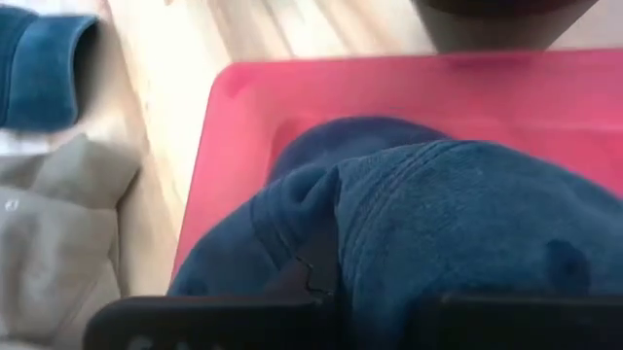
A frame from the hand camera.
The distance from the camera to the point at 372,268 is 0.067 m.
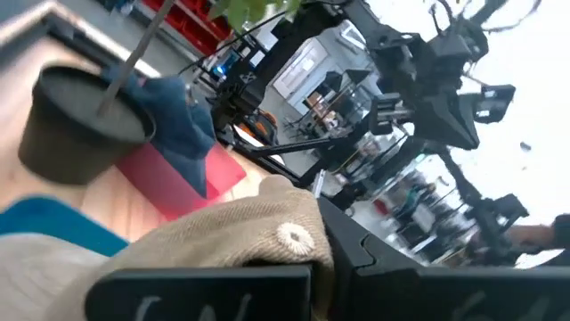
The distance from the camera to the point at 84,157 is 0.299 m.
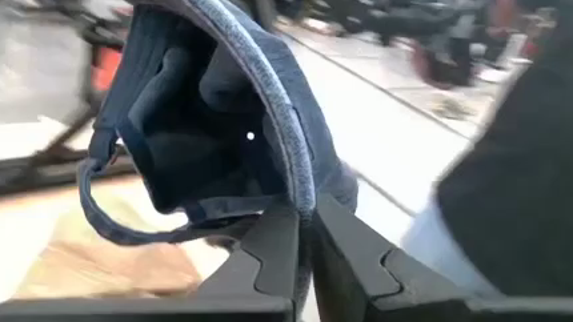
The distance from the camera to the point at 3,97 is 2.365 m.
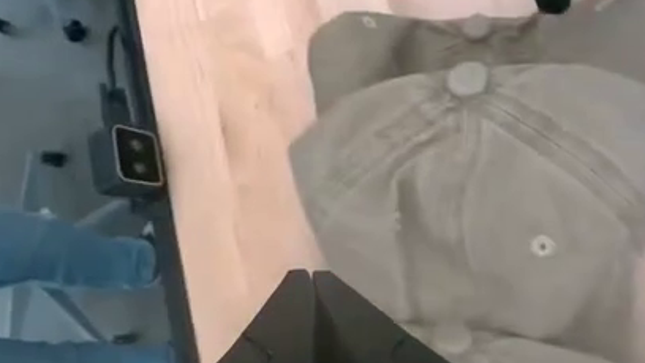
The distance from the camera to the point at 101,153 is 0.346 m.
